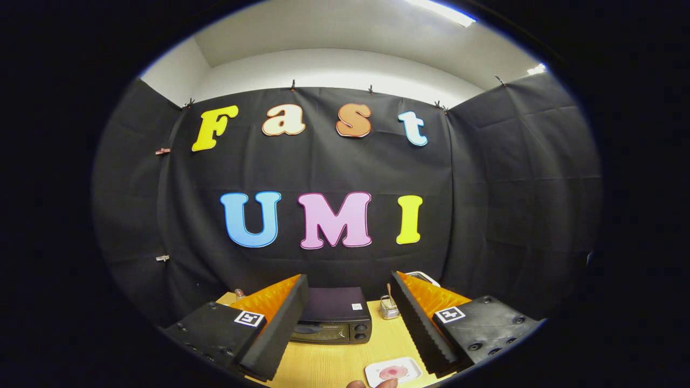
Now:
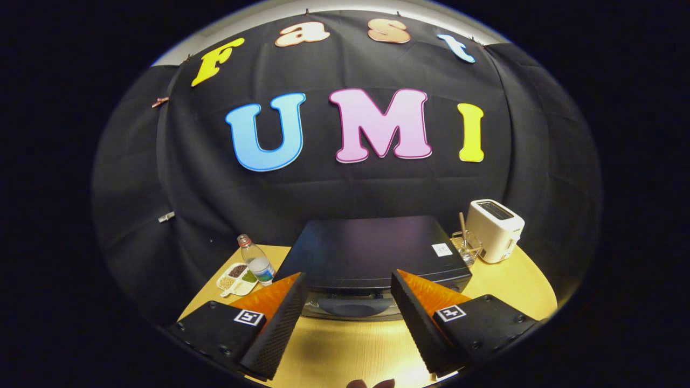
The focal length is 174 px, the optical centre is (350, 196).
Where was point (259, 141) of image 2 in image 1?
[245, 225]
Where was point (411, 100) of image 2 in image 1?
[358, 202]
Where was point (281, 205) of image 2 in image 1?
[259, 272]
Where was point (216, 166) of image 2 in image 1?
[210, 233]
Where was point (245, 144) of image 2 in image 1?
[235, 224]
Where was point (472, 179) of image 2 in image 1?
[408, 256]
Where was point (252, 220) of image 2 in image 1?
[236, 278]
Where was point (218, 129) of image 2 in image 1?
[212, 204]
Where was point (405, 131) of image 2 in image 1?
[351, 227]
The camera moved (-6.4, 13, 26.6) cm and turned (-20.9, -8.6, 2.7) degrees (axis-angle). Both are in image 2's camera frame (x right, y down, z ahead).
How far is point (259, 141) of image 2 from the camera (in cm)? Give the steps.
In image 1: (245, 225)
Lens distortion: too large to triangulate
Depth by eye ≈ 55.6 cm
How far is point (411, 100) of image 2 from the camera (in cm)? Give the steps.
In image 1: (358, 202)
Lens distortion: too large to triangulate
Depth by eye ≈ 52.1 cm
